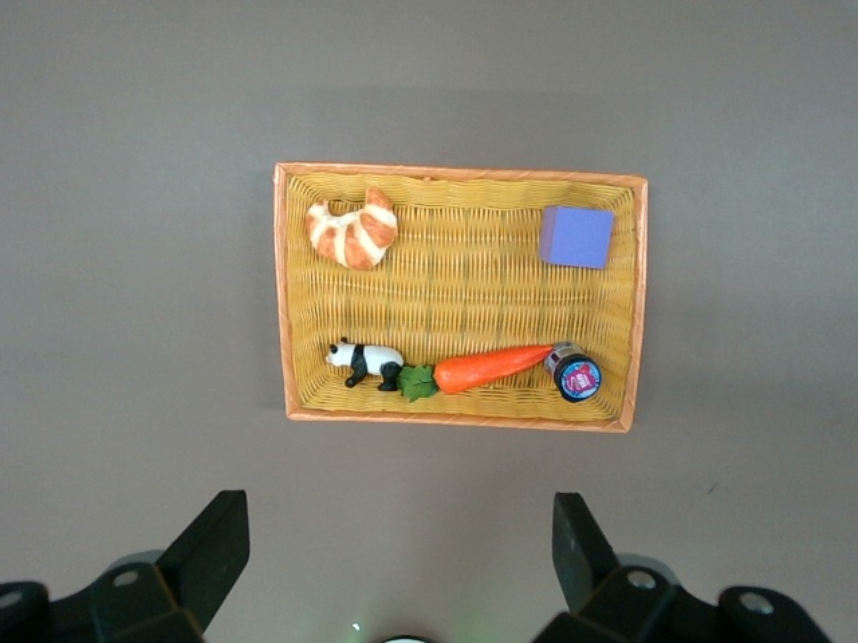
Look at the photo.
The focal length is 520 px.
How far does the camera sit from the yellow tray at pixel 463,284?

It's 621 mm away.

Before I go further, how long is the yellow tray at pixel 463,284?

Approximately 396 mm.

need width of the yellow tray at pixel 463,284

My estimate is 278 mm.

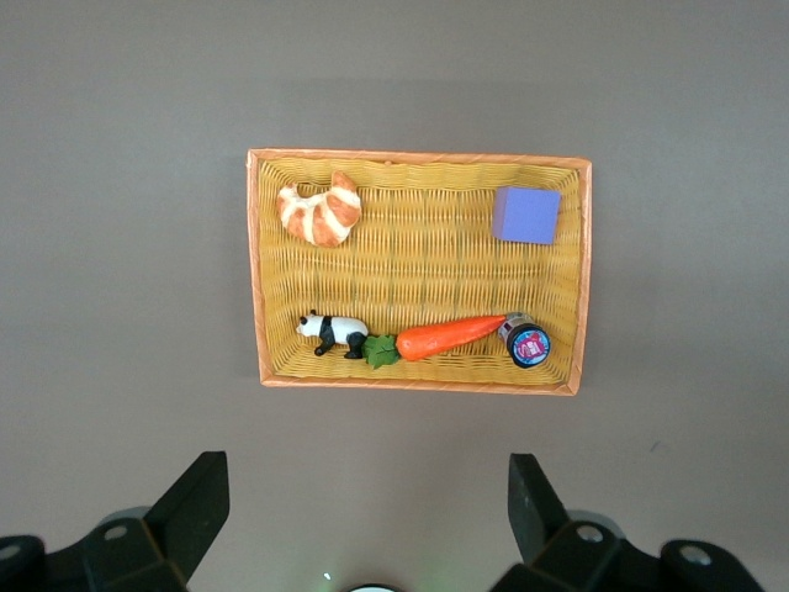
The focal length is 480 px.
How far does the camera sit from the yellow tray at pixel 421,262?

It's 620 mm away.

